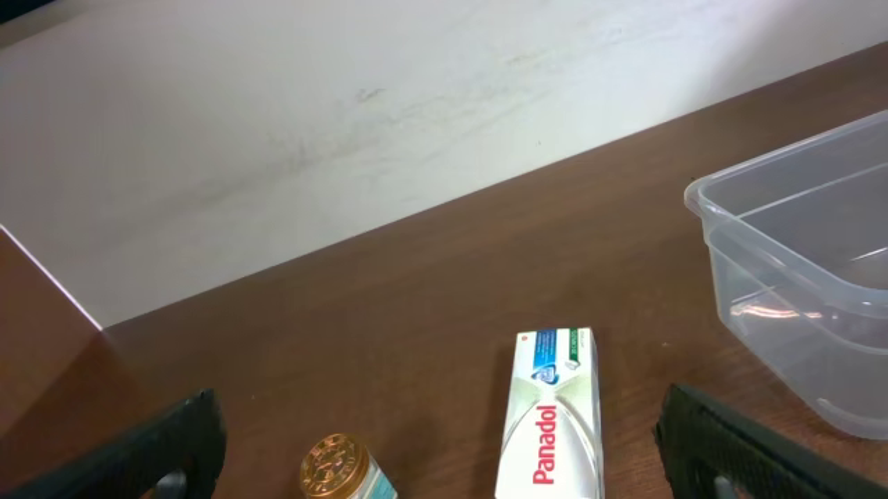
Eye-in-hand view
**Question:** How far in the gripper's pointing direction does the box at column 550, row 452 lie beyond the fingertips in centimeters?
**Answer:** 9.4 cm

**Question:** Work out how far the gripper fingertips are from the container at column 791, row 208. I need it in centimeters.
**Answer:** 29.3 cm

**Question:** left/right distance from the fingertips to the box at column 550, row 452
I need it in centimeters.
**Answer:** 5.6 cm right

**Question:** In the wrist camera's image, what's the vertical gap between the box at column 550, row 452 and the gripper's pointing direction in centimeters?
**Answer:** 12.6 cm down

